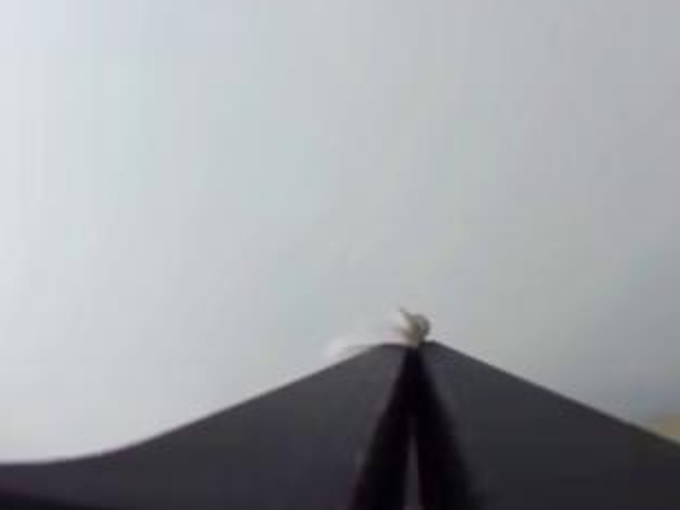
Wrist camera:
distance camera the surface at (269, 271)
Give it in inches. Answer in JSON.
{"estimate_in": 26.5}
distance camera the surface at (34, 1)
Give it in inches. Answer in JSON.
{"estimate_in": 24.4}
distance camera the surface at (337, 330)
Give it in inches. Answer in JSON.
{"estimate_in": 26.8}
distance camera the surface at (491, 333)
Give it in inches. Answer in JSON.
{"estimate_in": 24.5}
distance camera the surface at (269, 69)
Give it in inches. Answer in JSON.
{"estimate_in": 22.4}
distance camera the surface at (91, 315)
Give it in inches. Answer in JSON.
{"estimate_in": 31.7}
